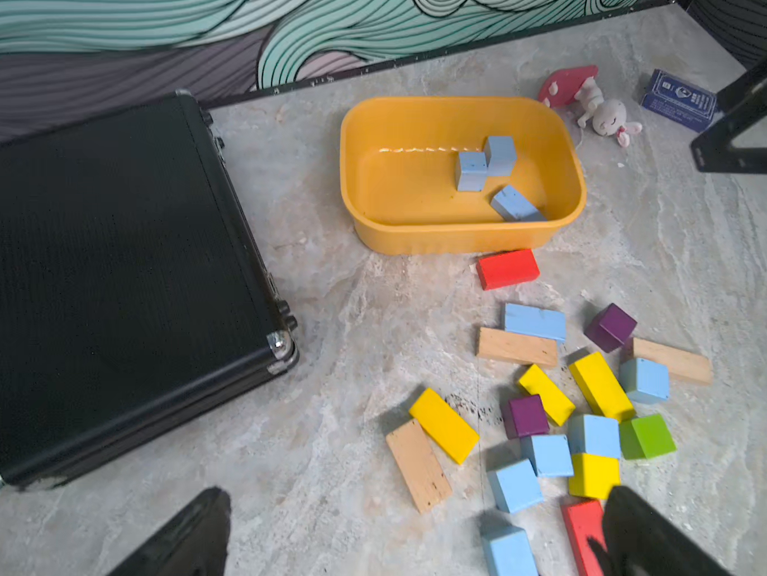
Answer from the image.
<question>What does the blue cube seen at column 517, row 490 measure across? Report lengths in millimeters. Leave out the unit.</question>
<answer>36</answer>
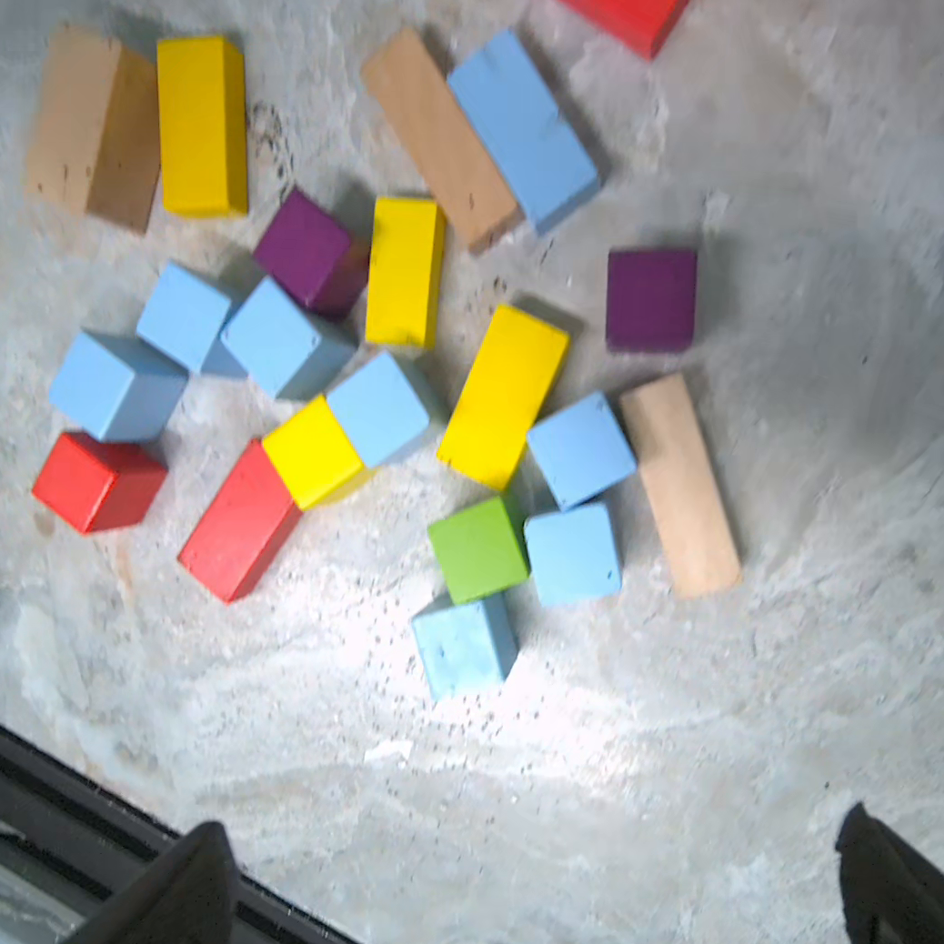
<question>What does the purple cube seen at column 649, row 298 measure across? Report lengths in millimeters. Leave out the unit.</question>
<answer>29</answer>
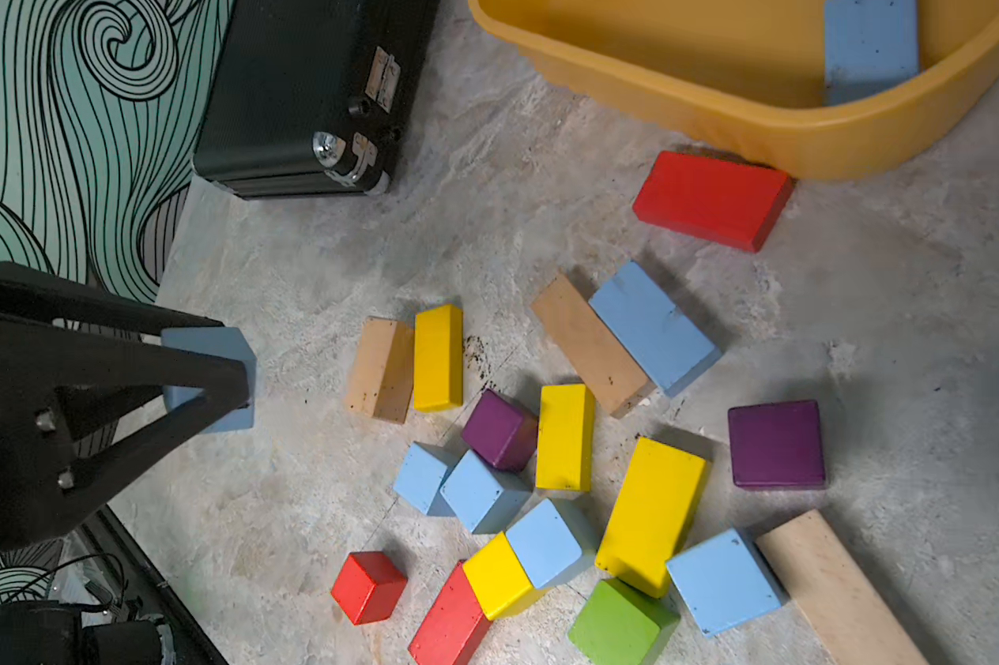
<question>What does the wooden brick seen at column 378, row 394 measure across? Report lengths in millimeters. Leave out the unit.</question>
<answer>38</answer>
